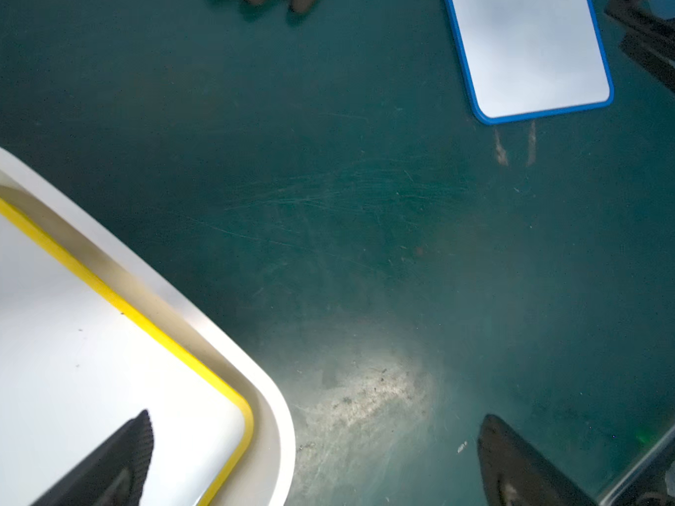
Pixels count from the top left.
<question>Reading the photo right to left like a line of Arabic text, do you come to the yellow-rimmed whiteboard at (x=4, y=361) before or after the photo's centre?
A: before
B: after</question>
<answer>B</answer>
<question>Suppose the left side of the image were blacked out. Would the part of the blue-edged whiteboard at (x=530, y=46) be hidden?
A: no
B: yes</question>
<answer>A</answer>
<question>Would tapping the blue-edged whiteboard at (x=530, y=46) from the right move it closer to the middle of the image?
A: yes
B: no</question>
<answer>A</answer>
